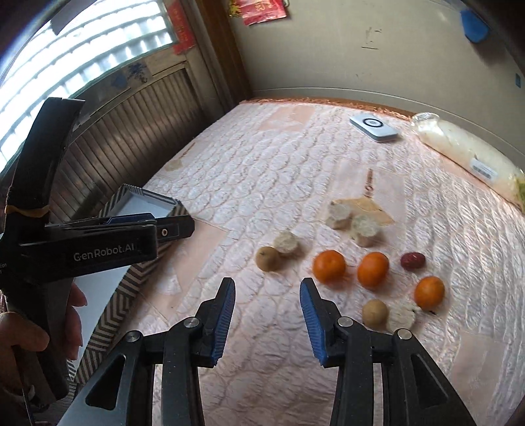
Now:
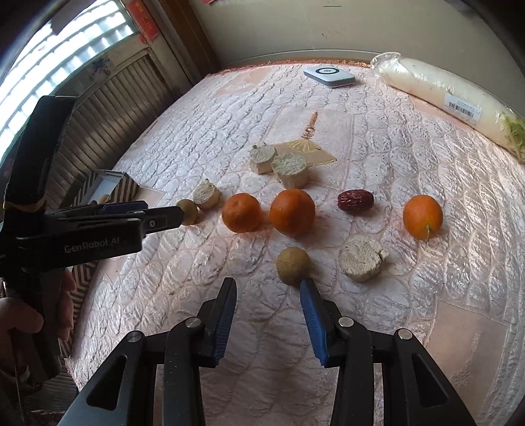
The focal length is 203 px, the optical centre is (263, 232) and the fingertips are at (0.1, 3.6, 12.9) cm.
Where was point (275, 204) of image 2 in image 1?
[364, 265]
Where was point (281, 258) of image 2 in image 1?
[369, 309]
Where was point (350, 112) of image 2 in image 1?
[398, 172]
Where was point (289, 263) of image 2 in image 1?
[375, 314]
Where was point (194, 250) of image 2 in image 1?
[277, 297]
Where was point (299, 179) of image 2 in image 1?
[370, 238]
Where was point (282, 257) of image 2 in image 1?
[370, 309]
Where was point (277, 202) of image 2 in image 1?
[366, 263]
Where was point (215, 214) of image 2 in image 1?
[295, 263]
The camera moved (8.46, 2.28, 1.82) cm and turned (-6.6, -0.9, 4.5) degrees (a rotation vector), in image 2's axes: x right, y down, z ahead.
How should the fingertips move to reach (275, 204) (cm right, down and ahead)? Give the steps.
Match in image 1: (364, 265)
Lens distortion: too large to triangulate
Estimated depth ≈ 14.0 cm
Right of the camera = (x − centre x) × depth / focal length = (275 − 263) × 14.0 / 203 = 0.8 cm
Down from the camera = (y − centre y) × depth / focal length = (204 − 232) × 14.0 / 203 = -1.9 cm
Offset = (right, down, depth) − fingertips = (0.8, -1.9, 14.0) − (0.1, 3.6, 12.9) = (0.7, -5.5, 1.1) cm
Between the fingers? no
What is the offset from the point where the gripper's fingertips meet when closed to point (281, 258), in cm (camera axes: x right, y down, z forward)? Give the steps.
Match in image 1: (369, 309)
Lens distortion: too large to triangulate
Estimated depth ≈ 13.4 cm
Right of the camera = (x − centre x) × depth / focal length = (281 − 263) × 13.4 / 203 = 1.2 cm
Down from the camera = (y − centre y) × depth / focal length = (258 − 232) × 13.4 / 203 = 1.7 cm
Offset = (right, down, depth) − fingertips = (1.2, 1.7, 13.4) − (0.1, 3.6, 12.9) = (1.1, -1.9, 0.5) cm
Between the fingers? maybe
